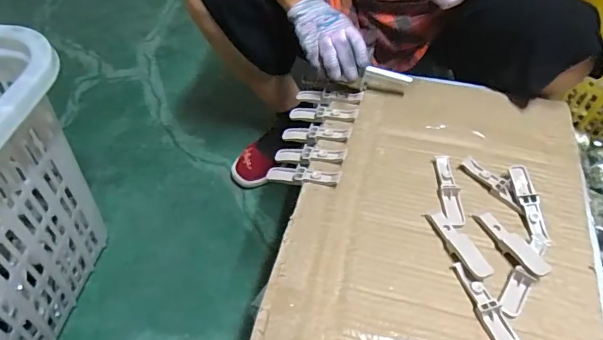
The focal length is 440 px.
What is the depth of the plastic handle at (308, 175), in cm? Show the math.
Edge pixels: (268, 170), (340, 179)
True size ~ 9.1 cm
Size in pixels = sqrt((340 - 268)**2 + (179 - 170)**2) = 73 px
Distance from the camera = focal length * true size / size in pixels = 440 * 9.1 / 73 = 54.8 cm
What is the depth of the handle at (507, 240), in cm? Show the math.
Edge pixels: (476, 215), (548, 273)
True size ~ 10.1 cm
Size in pixels = sqrt((548 - 476)**2 + (273 - 215)**2) = 92 px
Distance from the camera = focal length * true size / size in pixels = 440 * 10.1 / 92 = 48.3 cm
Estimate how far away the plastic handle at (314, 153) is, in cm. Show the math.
Edge pixels: (276, 154), (346, 154)
True size ~ 9.3 cm
Size in pixels = 346 - 276 = 70 px
Distance from the camera = focal length * true size / size in pixels = 440 * 9.3 / 70 = 58.5 cm
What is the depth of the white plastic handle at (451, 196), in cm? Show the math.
Edge pixels: (443, 155), (455, 227)
True size ~ 8.7 cm
Size in pixels = sqrt((455 - 443)**2 + (227 - 155)**2) = 73 px
Distance from the camera = focal length * true size / size in pixels = 440 * 8.7 / 73 = 52.4 cm
